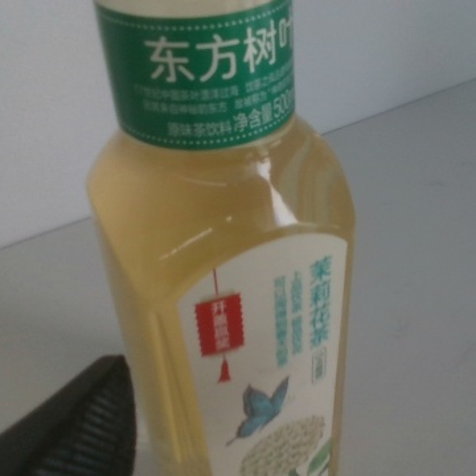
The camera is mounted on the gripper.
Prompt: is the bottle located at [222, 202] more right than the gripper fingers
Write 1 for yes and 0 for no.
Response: 0

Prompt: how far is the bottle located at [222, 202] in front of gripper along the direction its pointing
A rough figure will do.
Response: Measured along the approach axis, the fingertips are short of the bottle located at [222, 202] by 4 centimeters.

